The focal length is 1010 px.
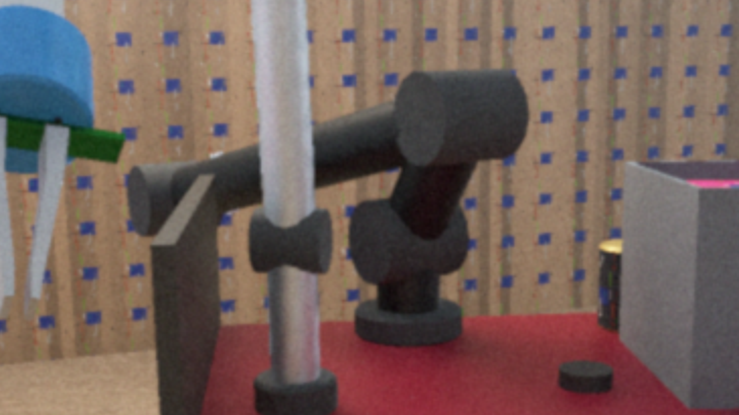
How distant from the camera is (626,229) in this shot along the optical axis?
4.033 ft

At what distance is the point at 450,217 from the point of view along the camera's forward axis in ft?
4.053

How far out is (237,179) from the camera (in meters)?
1.355

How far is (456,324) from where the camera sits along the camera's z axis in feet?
4.148

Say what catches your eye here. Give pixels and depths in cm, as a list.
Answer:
- cap [586,377]: 105.5 cm

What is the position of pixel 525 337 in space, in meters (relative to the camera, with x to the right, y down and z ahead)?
(0.196, 0.164, 1.279)

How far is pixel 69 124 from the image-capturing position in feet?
1.833

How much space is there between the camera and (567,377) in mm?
1065

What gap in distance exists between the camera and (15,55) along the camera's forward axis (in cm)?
53.7

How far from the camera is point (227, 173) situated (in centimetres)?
136.9
